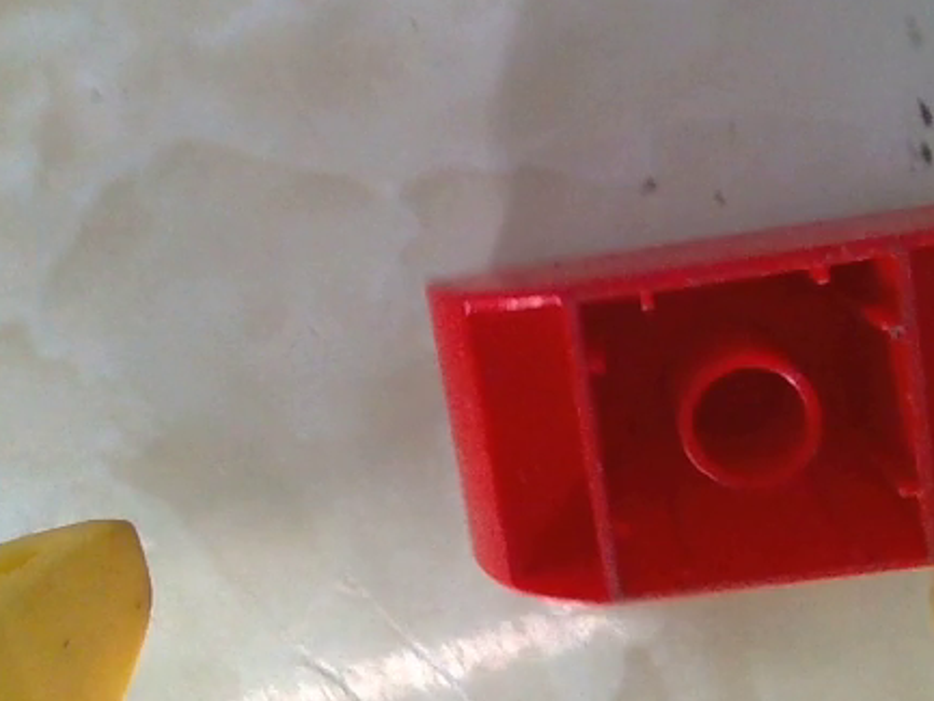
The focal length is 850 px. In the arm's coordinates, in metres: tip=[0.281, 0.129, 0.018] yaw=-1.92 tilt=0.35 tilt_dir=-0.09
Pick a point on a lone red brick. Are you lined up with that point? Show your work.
Lone red brick: at (743, 404)
Going straight down, the gripper lands at: (542, 564)
Offset right in the picture: about 0.020 m
Offset up in the picture: about 0.020 m
Picture right, in the arm's axes = (cos(yaw), sin(yaw)) = (cos(-1.92), sin(-1.92)) = (-0.342, -0.940)
Picture up, in the arm's axes = (-sin(yaw), cos(yaw)) = (0.940, -0.342)
Move = offset right * picture right + offset up * picture up = 0.020 * (-0.342, -0.940) + 0.020 * (0.940, -0.342) = (0.012, -0.026) m
Goal = tip + move = (0.281, 0.129) + (0.012, -0.026) = (0.293, 0.103) m
Distance to move = sqrt(0.012^2 + (-0.026)^2) = 0.029 m
Lined up (within 0.02 m)? 0.029 >= 0.02, so no
